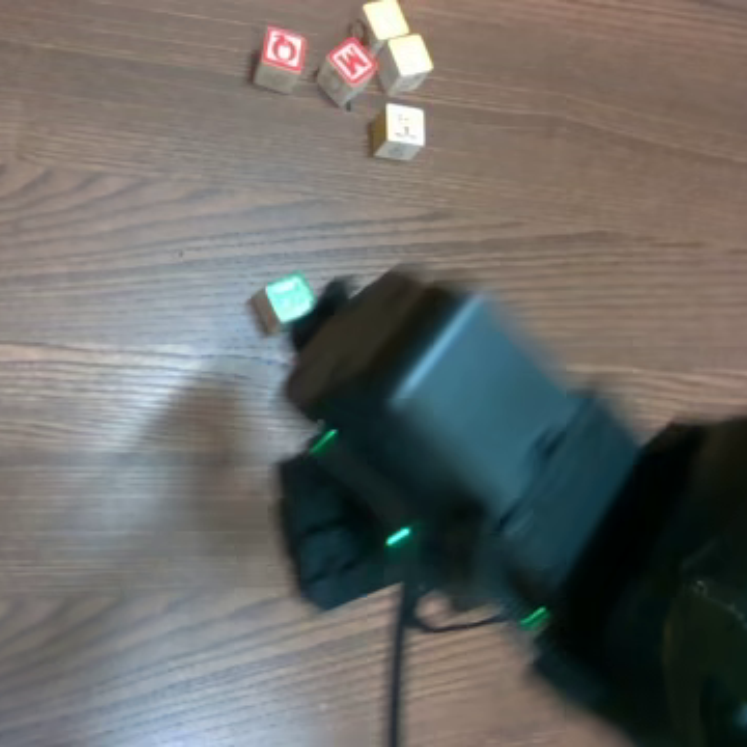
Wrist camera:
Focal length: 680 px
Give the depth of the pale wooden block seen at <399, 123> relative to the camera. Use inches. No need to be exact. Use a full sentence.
The pale wooden block seen at <399, 123> is at a depth of 20in.
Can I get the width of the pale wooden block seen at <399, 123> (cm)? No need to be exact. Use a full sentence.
The estimated width of the pale wooden block seen at <399, 123> is 4cm.
